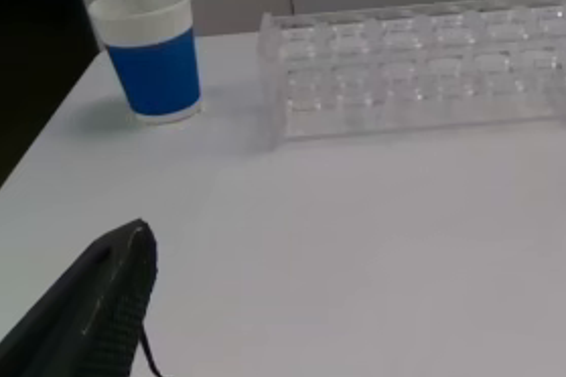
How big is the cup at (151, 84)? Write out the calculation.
True size ≈ 8.7 cm
Edge pixels: (141, 13), (157, 123)
Apparent size = √((157 − 141)² + (123 − 13)²) = 111 px
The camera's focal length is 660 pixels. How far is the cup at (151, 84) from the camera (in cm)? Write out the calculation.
Depth = focal length × true size ÷ apparent size = 660 × 8.7 ÷ 111 = 51.7 cm
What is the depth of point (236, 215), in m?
0.42
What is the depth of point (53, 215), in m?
0.44
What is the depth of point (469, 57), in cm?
45.4
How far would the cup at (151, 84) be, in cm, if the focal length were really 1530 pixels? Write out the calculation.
Depth = focal length × true size ÷ apparent size = 1530 × 8.7 ÷ 111 = 119.9 cm
